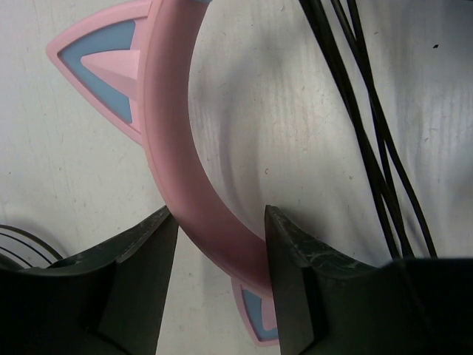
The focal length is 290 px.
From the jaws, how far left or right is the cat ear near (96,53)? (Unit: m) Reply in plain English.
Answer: Laterally, the cat ear near (96,53) lies away from the gripper tips by 0.055 m left.
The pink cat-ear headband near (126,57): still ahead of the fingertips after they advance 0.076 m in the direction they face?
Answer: No
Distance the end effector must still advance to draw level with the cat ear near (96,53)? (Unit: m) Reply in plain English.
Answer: Looking down the gripper's axis, the fingertips are behind the cat ear near (96,53) by 0.042 m.
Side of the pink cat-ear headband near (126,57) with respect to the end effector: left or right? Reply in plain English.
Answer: To bring the tool in line with the pink cat-ear headband near (126,57), nudge it left.
